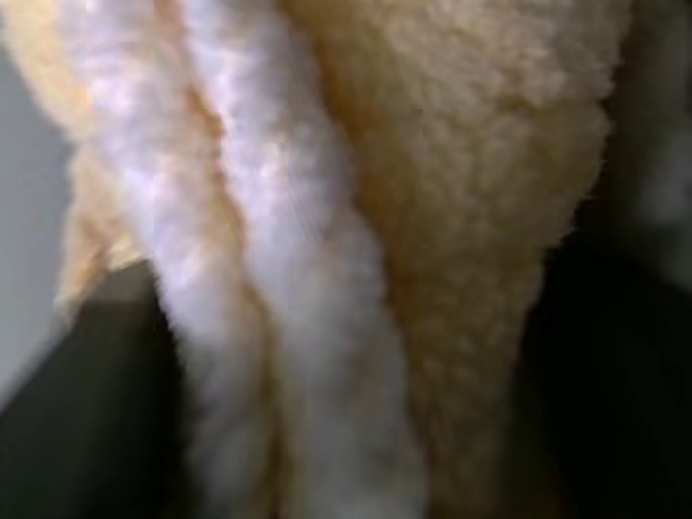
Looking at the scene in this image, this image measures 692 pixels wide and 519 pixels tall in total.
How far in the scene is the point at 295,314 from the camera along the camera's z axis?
0.06 meters

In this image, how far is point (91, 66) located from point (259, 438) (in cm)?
3.4

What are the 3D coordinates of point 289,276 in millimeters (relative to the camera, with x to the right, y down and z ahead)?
(-4, 1, 64)

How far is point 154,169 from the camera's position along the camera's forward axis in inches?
2.63

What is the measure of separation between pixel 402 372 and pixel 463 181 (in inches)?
0.63

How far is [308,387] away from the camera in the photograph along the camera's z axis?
65 mm

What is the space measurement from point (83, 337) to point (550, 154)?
0.04 meters

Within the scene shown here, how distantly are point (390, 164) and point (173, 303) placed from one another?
21mm

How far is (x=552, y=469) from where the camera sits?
8.3 centimetres

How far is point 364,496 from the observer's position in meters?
0.07

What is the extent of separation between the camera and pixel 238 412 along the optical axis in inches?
2.69

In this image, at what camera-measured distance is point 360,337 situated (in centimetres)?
6.5

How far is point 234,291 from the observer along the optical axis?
6.6 centimetres

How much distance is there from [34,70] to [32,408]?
0.143ft

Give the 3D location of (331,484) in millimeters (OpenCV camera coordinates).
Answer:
(-1, 17, 66)

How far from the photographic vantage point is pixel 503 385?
3.01 inches

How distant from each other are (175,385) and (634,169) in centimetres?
4.7

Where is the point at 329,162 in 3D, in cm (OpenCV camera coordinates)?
(-0.1, -0.8, 6.5)
